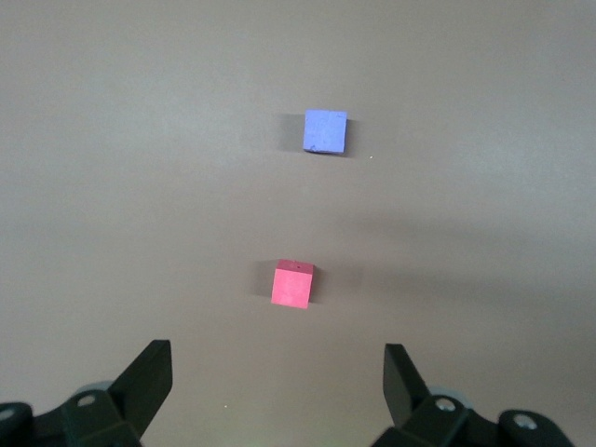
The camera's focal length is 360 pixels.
I want to know how far the spot at pixel column 329, row 420 is from the spot at pixel column 52, row 161. Report lengths in inches. Round it.
Answer:
27 inches or so.
So how far away from us is the spot at pixel column 105, row 241 in this picture? Report lengths in inches. Round it.
Answer:
25 inches, roughly.
Depth estimate for the spot at pixel column 581, row 361, please. Report lengths in inches. Round it.
Answer:
It's roughly 25 inches from the lens.
Please tell me the depth of the spot at pixel column 300, row 378 as seen from the camera. Report lengths in inches. Round it.
Answer:
26 inches, roughly.
what's the real distance the spot at pixel column 300, row 79 to the spot at pixel column 300, row 378
Report lengths in inches. Round it.
Answer:
That's roughly 21 inches.
What distance is the spot at pixel column 259, row 157 from the camera at? Report lengths in inches. Round it.
Answer:
Somewhere near 24 inches.
How far would I have to move to get from the spot at pixel column 259, row 157 to the spot at pixel column 105, row 241 in a straight line? Report lengths in inches. Round it.
Answer:
Roughly 12 inches.
Which of these two is further from the camera: the spot at pixel column 300, row 79, the spot at pixel column 329, row 420?
Answer:
It would be the spot at pixel column 329, row 420.
